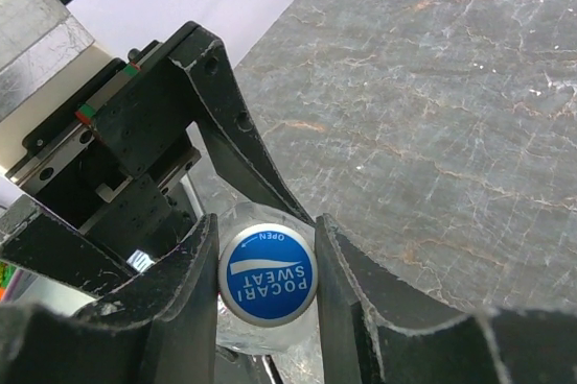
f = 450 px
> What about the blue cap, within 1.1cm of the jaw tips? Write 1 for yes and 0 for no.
0
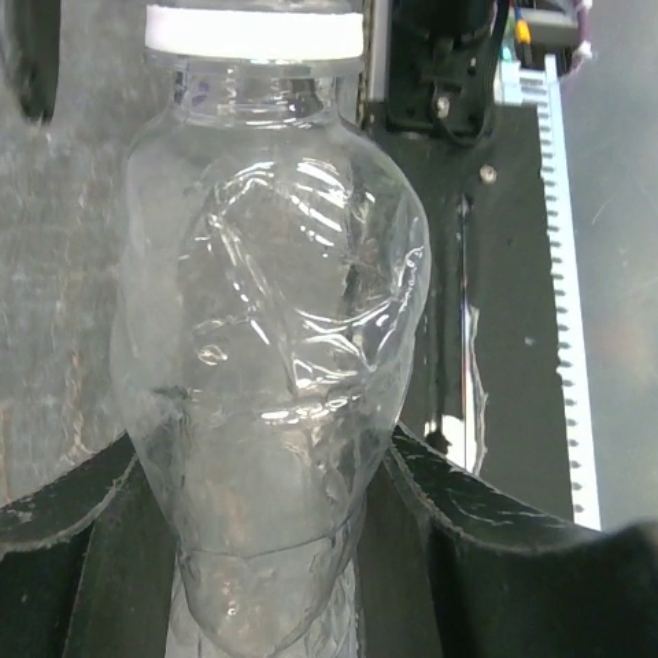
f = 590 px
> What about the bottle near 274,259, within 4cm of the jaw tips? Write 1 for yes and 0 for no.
0
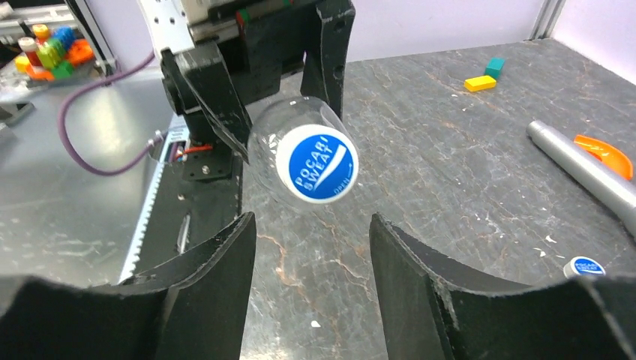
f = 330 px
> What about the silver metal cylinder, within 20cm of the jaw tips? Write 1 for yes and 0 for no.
0
